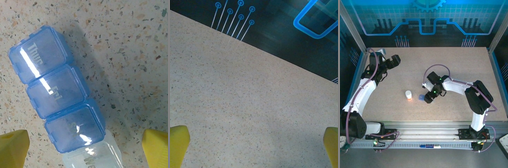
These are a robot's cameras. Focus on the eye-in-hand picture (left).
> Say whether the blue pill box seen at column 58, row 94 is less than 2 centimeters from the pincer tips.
no
